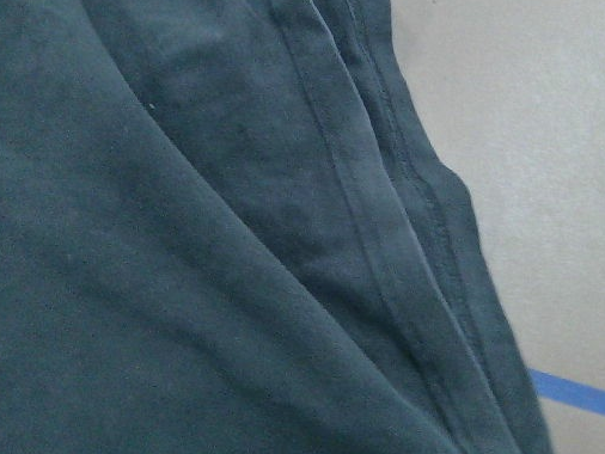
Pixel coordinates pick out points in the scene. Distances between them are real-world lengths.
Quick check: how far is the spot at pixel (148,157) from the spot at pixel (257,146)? 48 mm
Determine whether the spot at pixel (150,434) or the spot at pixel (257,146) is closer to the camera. the spot at pixel (150,434)
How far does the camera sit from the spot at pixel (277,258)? 232 mm
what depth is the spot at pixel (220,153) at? 255 mm
